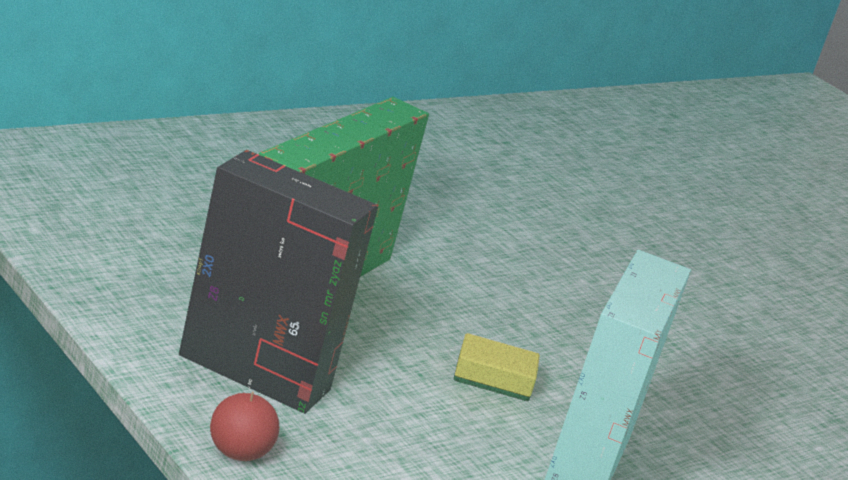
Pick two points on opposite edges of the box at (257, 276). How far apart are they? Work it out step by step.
Real size ≈ 16.7 cm
Opposite edges: (197, 261), (353, 301)
Size in pixels = √((353 − 197)² + (301 − 261)²) = 161 px
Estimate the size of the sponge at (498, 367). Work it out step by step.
Real size ≈ 8.9 cm
Opposite edges: (459, 356), (536, 378)
Size in pixels = √((536 − 459)² + (378 − 356)²) = 80 px
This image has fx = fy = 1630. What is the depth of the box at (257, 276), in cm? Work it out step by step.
Distance = focal length × real size / size in pixels = 1630 × 16.7 / 161 = 169.1 cm
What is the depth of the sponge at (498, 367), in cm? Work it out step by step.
Distance = focal length × real size / size in pixels = 1630 × 8.9 / 80 = 181.3 cm
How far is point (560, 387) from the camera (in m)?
1.877
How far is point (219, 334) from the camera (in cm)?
171.1
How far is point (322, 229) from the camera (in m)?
1.615
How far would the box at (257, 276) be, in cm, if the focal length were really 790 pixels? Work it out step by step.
Distance = focal length × real size / size in pixels = 790 × 16.7 / 161 = 81.9 cm
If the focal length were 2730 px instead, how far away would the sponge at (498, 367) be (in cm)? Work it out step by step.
Distance = focal length × real size / size in pixels = 2730 × 8.9 / 80 = 303.7 cm
